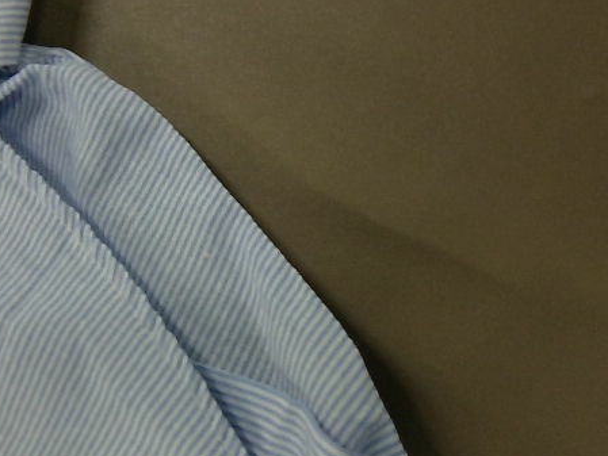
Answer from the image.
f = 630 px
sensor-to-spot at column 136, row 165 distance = 19.3 cm.
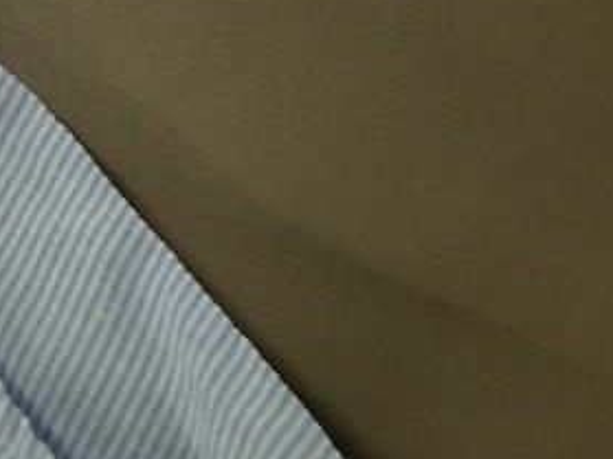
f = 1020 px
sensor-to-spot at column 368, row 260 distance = 18.3 cm.
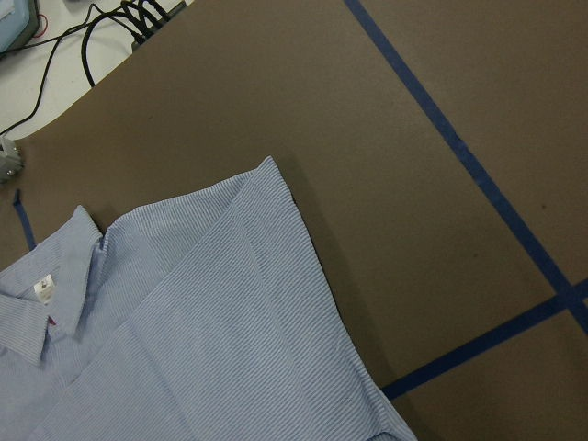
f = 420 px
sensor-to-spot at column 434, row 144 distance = 32.2 cm.
